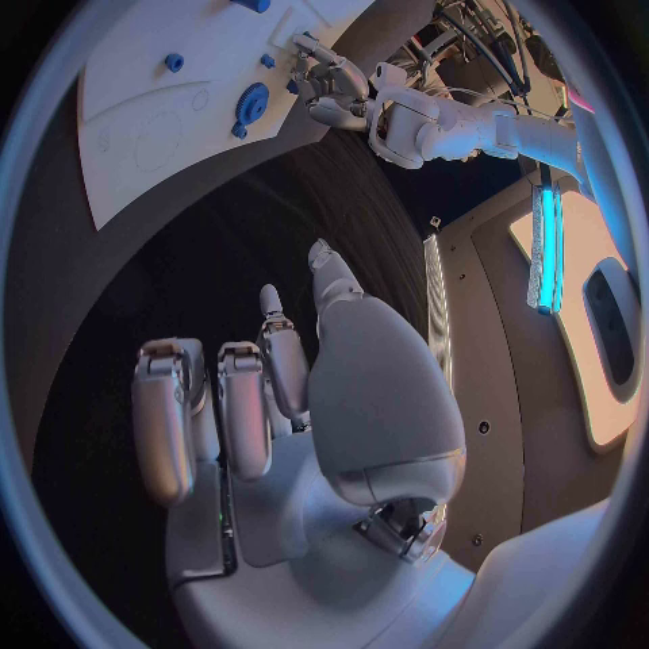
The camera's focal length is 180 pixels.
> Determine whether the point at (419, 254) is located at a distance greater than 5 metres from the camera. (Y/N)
N
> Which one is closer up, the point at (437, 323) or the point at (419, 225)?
Closer: the point at (437, 323)
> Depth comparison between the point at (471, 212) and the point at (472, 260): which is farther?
The more distant is the point at (471, 212).
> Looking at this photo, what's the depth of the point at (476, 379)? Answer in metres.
It's roughly 1.08 metres from the lens.
